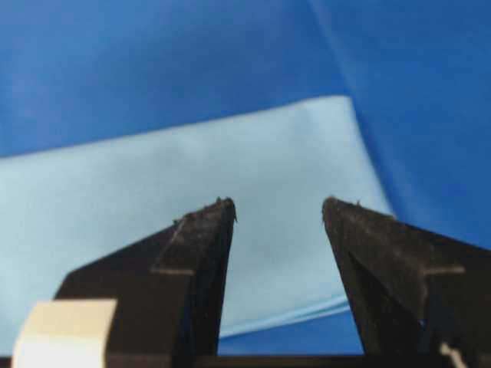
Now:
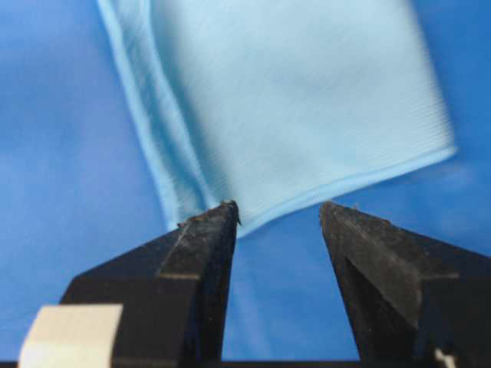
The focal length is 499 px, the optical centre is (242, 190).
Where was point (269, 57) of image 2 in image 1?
[70, 249]
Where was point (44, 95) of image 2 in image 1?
out of view
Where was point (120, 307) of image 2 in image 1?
on the gripper
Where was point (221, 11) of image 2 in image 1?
[36, 212]
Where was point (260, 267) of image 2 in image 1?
out of view
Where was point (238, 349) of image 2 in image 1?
out of view
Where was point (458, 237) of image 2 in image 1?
out of view
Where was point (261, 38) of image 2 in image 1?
[66, 234]
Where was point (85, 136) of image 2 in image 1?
out of view
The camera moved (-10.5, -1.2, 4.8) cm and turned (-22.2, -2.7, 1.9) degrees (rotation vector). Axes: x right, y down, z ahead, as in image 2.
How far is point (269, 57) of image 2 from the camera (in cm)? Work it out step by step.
In image 1: (70, 249)
Lens distortion: small
Corrected for the turn = (70, 249) rotated by (22.2, 2.7, -1.9) degrees = (91, 58)
Parallax in x = 91 - 269 = -178 px
Pixels from centre = 91 - 242 = -151 px
Depth = (focal length · move right - pixels from centre · move ahead) / parallax = (499 · (-10.5) - (-151) · 4.8) / (-178) = (-5239.5 - (-724.8)) / (-178) = -4514.7 / (-178) = 25.4 cm
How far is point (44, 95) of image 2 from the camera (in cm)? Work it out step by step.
In image 1: out of view, so can't triangulate
Estimated depth ≈ 26.0 cm
